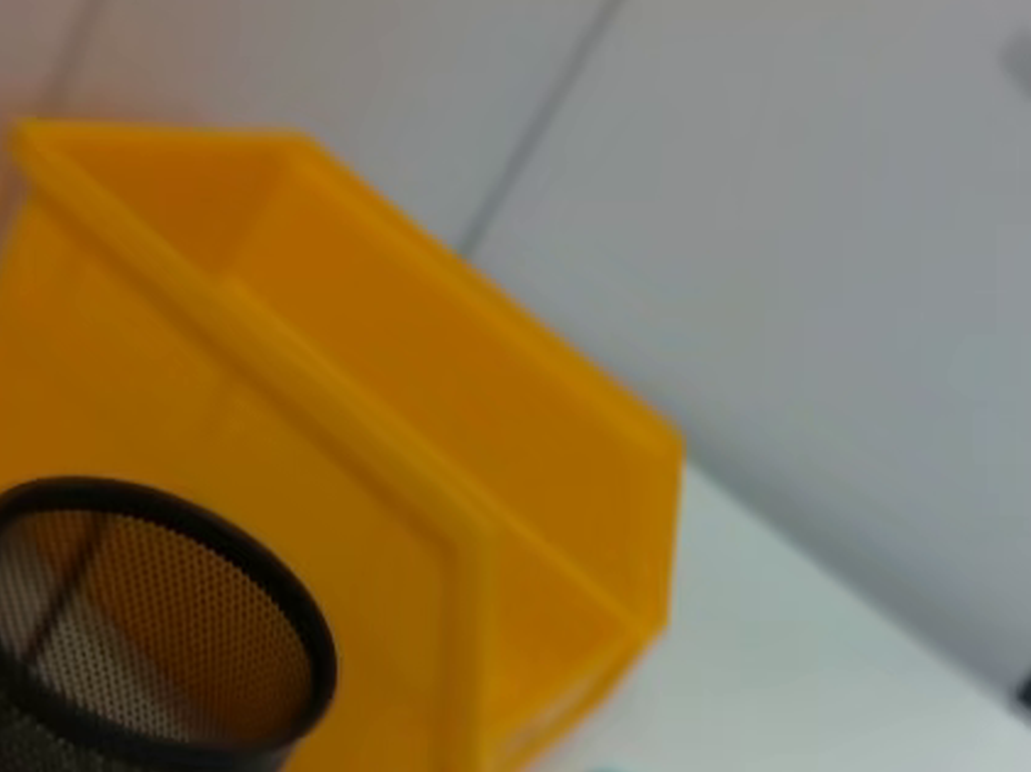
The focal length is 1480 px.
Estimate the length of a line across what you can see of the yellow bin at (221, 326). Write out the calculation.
Actual span ≈ 23.2 cm
Opposite edges: (12, 234), (599, 697)
Span in pixels = √((599 − 12)² + (697 − 234)²) = 748 px
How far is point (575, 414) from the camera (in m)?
0.507
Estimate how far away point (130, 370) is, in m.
0.432
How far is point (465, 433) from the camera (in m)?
0.528
